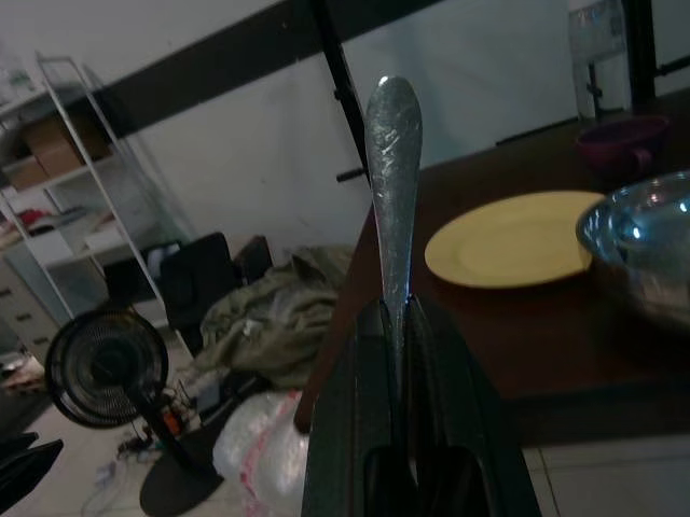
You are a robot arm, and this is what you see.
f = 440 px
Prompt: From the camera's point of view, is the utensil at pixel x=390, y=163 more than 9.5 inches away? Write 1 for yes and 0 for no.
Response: 0

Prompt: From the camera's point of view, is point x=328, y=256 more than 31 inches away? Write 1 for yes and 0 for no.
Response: 1

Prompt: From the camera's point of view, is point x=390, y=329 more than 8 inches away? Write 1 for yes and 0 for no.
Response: 0

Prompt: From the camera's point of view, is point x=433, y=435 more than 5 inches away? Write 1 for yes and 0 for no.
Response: 0

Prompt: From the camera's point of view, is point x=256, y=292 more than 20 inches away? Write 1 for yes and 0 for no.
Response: 1

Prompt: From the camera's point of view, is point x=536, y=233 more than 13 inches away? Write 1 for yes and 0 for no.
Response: 1

